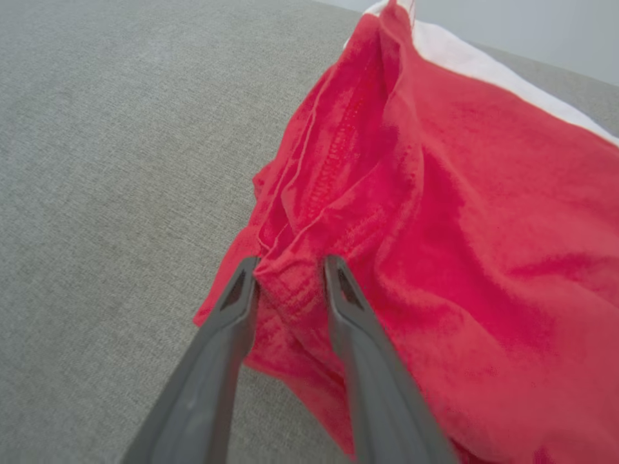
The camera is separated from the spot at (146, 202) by 168 mm.
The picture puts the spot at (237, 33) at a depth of 261 mm.
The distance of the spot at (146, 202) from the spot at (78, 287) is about 54 mm.
